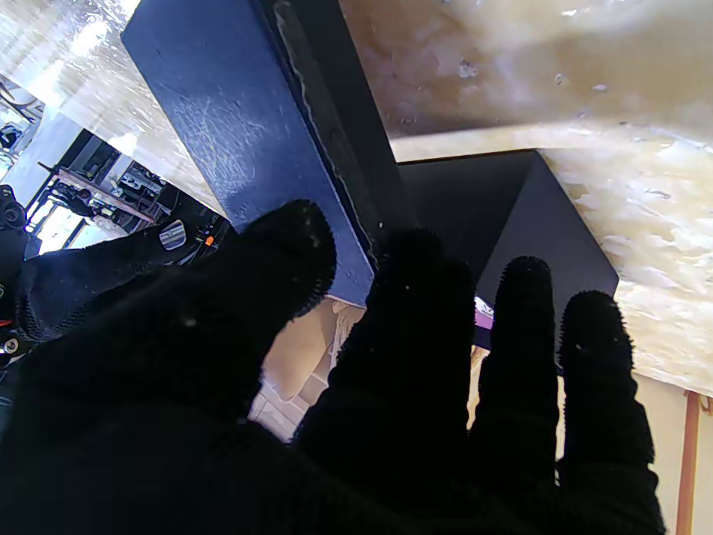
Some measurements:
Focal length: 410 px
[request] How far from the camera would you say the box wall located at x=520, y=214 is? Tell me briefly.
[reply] Close to 18.1 cm.
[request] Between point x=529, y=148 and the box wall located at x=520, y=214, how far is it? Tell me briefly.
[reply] ~3.4 cm
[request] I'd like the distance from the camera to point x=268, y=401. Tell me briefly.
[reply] 76.5 cm from the camera.
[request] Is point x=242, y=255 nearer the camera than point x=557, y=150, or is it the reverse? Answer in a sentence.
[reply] The nearer one is point x=242, y=255.
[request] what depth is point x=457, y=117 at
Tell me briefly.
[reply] Looks like 19.5 cm.
